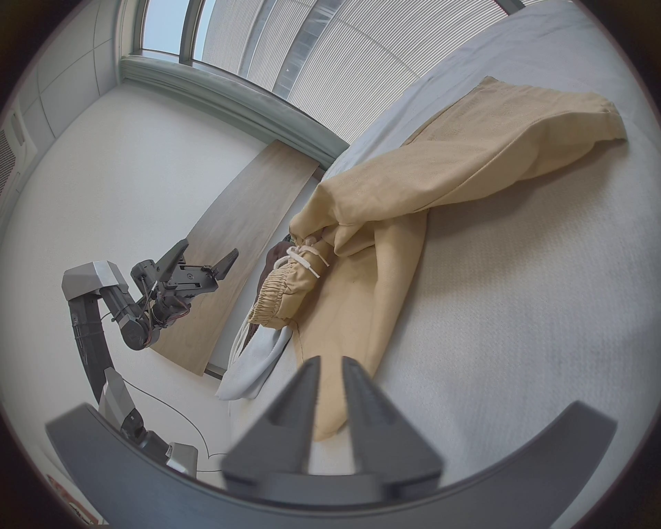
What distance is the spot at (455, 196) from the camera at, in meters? 0.079 meters
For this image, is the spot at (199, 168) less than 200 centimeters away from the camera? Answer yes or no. yes
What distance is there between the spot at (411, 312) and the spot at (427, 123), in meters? 0.297 meters
